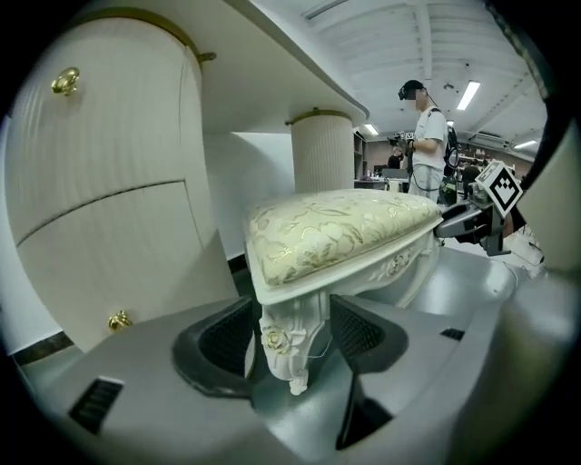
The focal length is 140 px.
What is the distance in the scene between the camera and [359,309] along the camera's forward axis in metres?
0.067

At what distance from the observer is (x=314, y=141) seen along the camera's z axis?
47.7 cm

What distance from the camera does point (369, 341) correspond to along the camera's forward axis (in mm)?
53
